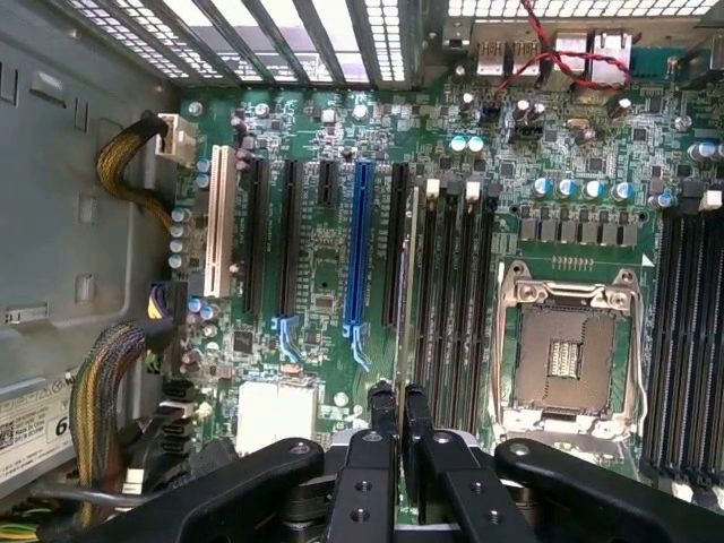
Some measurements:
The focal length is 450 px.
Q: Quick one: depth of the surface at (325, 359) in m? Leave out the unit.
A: 0.260
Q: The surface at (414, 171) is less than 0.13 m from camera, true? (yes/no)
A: no
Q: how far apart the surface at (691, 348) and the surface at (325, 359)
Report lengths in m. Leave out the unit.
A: 0.197
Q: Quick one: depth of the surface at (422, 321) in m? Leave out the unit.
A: 0.248
